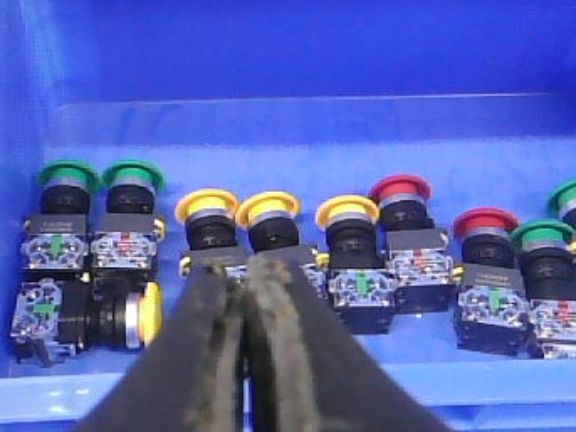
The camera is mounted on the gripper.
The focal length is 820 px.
Which is closer to where the photo was taken from, point x=180, y=313 or point x=252, y=0? Answer: point x=180, y=313
how far away is point x=157, y=231 from the camera in this shot Answer: ~0.481 m
Depth order question: does point x=222, y=264 come after point x=230, y=427 going away from the camera? (yes/no) Answer: yes
What's the depth to point x=246, y=24? Answer: ~0.532 m
How far from the camera would you say point x=261, y=42 is? Answer: ~0.545 m
Please compute the straight-line distance between point x=157, y=231 and point x=261, y=42. Answer: ~0.152 m
What is the distance between point x=230, y=427 and point x=252, y=0, measured point to point? Answer: ~0.458 m
